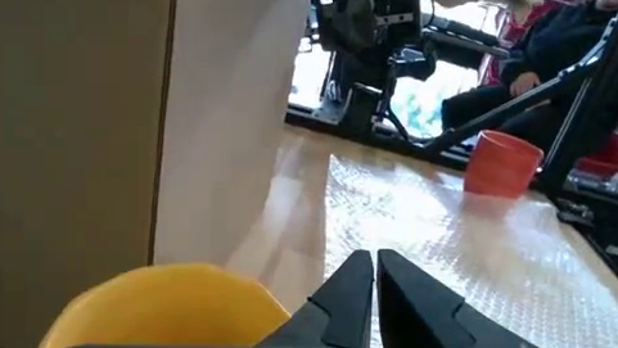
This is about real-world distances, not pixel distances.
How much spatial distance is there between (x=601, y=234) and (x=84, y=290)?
2.820 feet

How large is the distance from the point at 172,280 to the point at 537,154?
587mm

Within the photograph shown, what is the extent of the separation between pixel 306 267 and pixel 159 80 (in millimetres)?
248

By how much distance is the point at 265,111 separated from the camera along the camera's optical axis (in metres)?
0.342

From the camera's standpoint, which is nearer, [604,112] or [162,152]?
[162,152]

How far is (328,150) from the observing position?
0.675 metres

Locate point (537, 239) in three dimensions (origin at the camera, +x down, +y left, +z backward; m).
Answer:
(0.088, -0.308, -0.535)

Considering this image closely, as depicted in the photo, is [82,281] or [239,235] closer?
[82,281]

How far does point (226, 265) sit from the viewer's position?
360mm

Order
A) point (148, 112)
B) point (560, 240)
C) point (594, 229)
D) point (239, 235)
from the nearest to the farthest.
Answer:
point (148, 112) < point (239, 235) < point (560, 240) < point (594, 229)

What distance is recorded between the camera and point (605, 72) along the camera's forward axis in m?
0.667

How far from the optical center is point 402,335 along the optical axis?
7.4cm

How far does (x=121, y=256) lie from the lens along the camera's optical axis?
8.28 inches

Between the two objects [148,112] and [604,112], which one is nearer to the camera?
[148,112]

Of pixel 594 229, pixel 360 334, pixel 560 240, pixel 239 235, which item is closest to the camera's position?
pixel 360 334

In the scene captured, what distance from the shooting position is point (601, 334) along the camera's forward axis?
1.223 feet

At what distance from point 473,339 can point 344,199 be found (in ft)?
1.532

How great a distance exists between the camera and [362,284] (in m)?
0.081

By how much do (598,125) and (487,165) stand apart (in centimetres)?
25.6

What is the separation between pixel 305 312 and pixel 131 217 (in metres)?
0.154

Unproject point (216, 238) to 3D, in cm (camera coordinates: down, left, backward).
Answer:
(4.8, 6.8, -31.1)

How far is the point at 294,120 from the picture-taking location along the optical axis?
76.0 cm

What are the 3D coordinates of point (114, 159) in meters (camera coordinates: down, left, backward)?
(-0.006, 0.085, -0.189)
